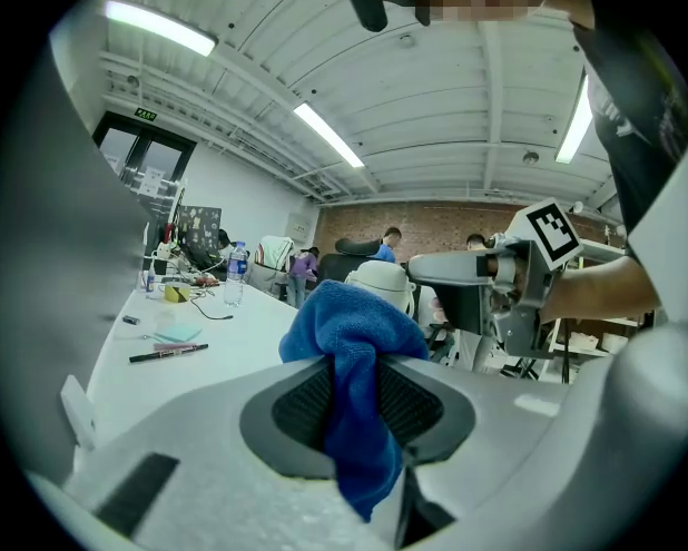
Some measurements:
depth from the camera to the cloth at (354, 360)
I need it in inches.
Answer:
3.4 inches
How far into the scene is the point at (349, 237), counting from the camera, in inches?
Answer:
136.6 inches
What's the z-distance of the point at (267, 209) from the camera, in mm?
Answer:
3173 millimeters
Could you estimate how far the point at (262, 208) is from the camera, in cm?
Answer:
307.9 centimeters
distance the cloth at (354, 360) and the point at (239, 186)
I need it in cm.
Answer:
364.2 centimeters
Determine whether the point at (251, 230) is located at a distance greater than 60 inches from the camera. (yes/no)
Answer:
Yes
